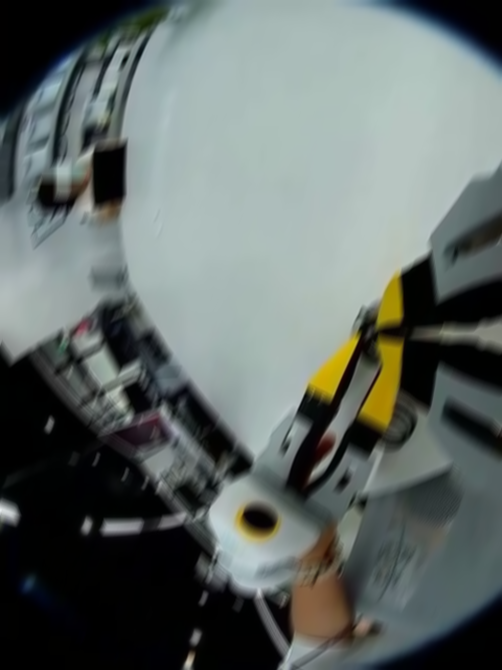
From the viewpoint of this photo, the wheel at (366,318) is 13.3 centimetres away.
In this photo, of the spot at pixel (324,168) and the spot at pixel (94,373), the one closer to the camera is the spot at pixel (324,168).
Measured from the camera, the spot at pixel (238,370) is 34.1 centimetres away.
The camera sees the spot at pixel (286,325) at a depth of 22.1 centimetres.
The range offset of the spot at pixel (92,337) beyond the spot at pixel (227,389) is 227.8 centimetres.
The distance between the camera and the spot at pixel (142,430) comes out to 62.6 centimetres.
